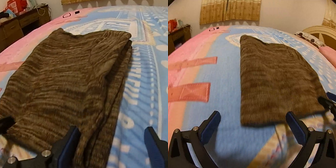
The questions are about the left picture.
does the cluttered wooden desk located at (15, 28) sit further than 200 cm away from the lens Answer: no
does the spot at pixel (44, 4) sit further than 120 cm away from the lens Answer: yes
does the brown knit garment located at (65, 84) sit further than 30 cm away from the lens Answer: no
